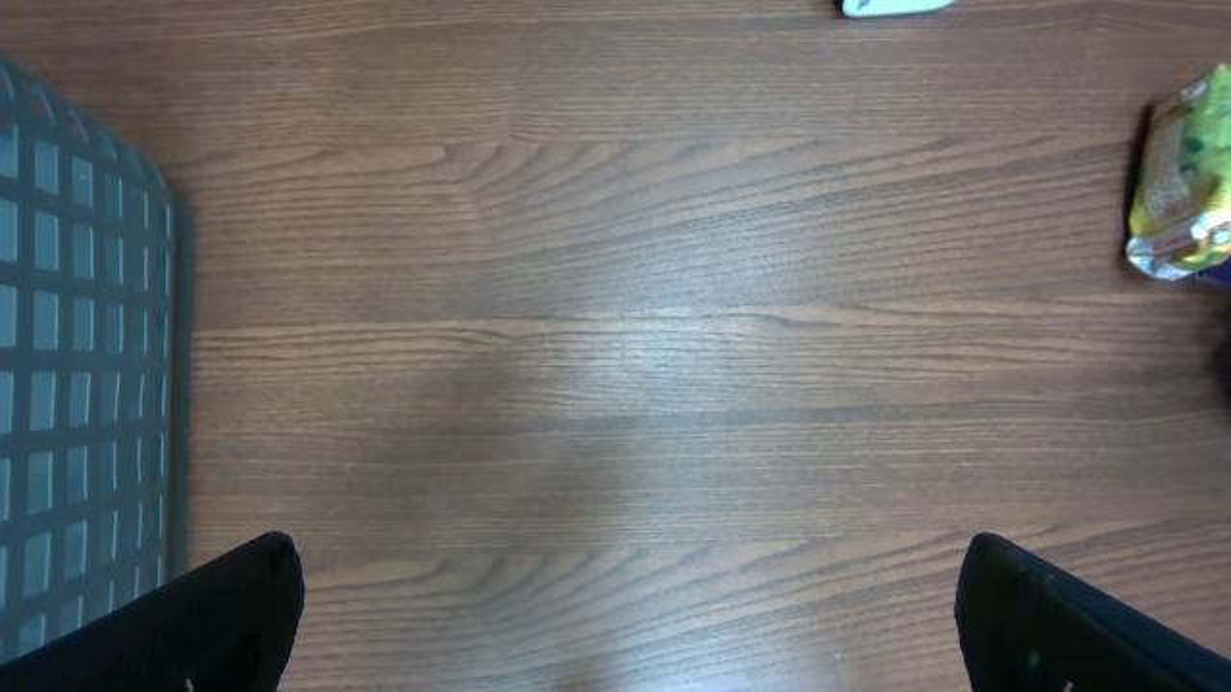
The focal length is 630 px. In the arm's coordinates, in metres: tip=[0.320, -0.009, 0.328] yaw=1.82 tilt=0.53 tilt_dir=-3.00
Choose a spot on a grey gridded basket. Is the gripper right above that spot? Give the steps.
Grey gridded basket: at (97, 231)
Where the gripper would land: (583, 430)
Offset right in the picture ≈ -0.260 m
Offset up in the picture ≈ 0.110 m
Picture right, in the arm's axes = (cos(yaw), sin(yaw)) = (cos(1.82), sin(1.82)) = (-0.247, 0.969)
Picture up, in the arm's axes = (-sin(yaw), cos(yaw)) = (-0.969, -0.247)
Move = offset right × picture right + offset up × picture up = -0.260 × (-0.247, 0.969) + 0.110 × (-0.969, -0.247) = (-0.042, -0.279) m
New position = tip + move = (0.320, -0.009) + (-0.042, -0.279) = (0.278, -0.288) m
Distance to move = √((-0.042)² + (-0.279)²) = 0.282 m
Lined up (within 0.02 m)? 0.282 ≥ 0.02, so no
